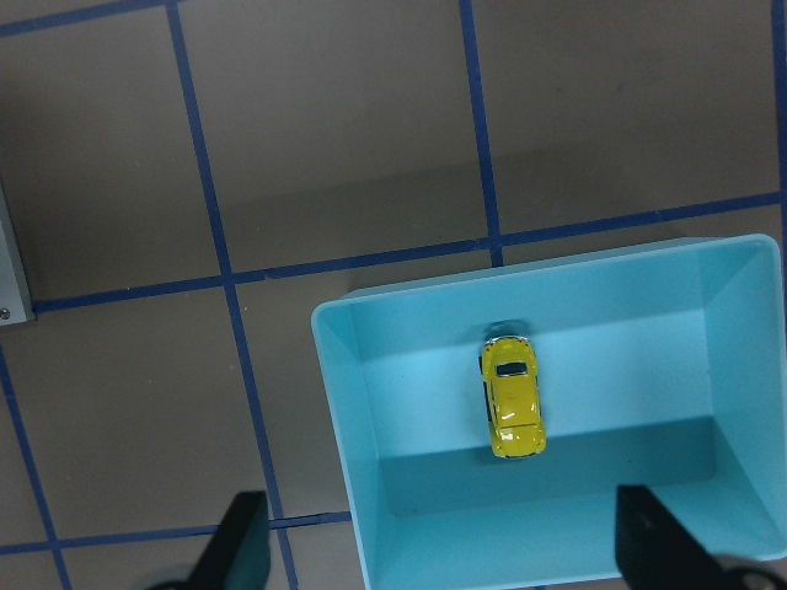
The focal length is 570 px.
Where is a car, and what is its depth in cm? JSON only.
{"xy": [507, 361], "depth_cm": 46.6}
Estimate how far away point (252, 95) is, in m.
0.483
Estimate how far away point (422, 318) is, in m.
0.502
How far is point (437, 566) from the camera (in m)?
0.462
